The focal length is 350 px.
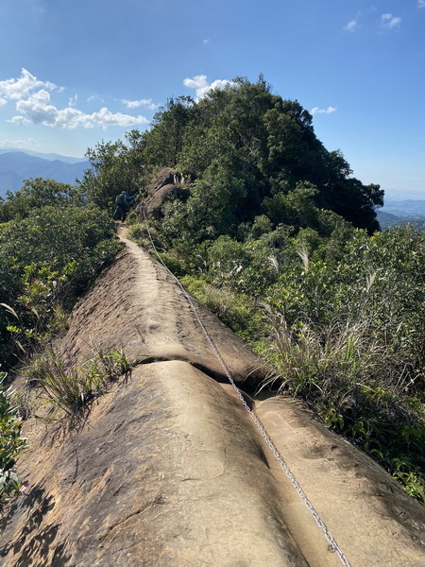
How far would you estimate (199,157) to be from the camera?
2158cm

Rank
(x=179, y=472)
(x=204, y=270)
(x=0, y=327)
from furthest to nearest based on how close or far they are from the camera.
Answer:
(x=204, y=270), (x=0, y=327), (x=179, y=472)

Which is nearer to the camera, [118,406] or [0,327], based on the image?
[118,406]

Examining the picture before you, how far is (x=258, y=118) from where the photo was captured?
1091 inches

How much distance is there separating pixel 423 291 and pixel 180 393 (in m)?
5.05

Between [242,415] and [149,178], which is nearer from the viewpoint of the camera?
[242,415]

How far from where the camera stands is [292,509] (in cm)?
288

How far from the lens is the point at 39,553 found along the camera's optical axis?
110 inches

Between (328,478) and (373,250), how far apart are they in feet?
18.5

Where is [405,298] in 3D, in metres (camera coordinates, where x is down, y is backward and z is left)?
(0.27, -6.41, -3.52)

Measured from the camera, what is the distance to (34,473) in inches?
159

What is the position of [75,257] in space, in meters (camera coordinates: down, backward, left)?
(-0.90, -12.13, 4.74)

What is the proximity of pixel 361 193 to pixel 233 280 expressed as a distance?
3027cm

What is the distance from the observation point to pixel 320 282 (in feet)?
22.8

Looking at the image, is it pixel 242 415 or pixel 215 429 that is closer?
pixel 215 429

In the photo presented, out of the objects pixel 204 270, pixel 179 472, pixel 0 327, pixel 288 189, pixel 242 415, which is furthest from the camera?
pixel 288 189

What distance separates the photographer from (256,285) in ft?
33.7

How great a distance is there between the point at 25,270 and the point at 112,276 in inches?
98.9

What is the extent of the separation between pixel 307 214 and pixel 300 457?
62.6 ft

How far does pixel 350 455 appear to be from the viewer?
12.1ft

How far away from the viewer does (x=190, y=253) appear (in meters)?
15.1

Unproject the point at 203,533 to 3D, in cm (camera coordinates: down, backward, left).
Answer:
(168, -236, 6)

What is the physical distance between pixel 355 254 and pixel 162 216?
1308cm
